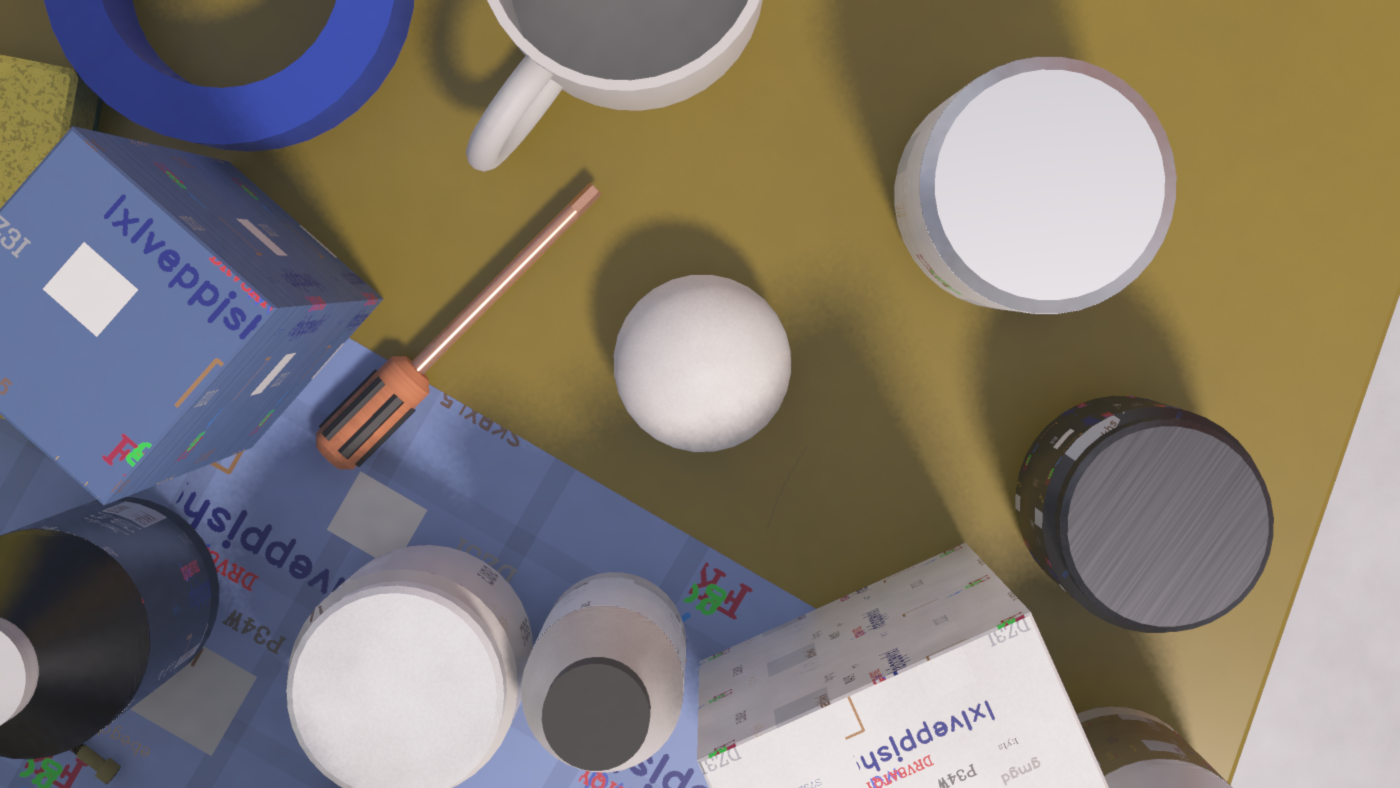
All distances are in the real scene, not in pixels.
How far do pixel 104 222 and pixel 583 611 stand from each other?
0.197m

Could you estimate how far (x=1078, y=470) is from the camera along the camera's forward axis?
29.83 inches

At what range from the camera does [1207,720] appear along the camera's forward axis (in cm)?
85.5

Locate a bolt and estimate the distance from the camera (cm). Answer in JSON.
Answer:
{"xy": [97, 763], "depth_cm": 85.1}

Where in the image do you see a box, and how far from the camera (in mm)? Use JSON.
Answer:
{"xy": [158, 311], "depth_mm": 640}

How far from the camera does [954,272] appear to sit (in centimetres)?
74.2

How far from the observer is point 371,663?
760mm

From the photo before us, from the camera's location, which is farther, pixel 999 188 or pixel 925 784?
pixel 999 188

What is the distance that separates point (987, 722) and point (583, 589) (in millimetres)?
181

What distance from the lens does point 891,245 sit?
84.8cm

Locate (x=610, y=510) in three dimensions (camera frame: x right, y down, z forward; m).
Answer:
(-0.030, 0.039, 0.852)

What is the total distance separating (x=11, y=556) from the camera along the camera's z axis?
72.0 centimetres

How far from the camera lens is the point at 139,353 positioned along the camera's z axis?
64.0 cm

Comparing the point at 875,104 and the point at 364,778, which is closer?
the point at 364,778

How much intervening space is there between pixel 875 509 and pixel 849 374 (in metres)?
0.046

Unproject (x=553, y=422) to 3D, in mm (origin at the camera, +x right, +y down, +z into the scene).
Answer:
(-48, 9, 851)

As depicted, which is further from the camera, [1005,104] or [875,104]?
[875,104]

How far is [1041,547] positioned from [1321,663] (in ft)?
2.758

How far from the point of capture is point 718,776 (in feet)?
2.232
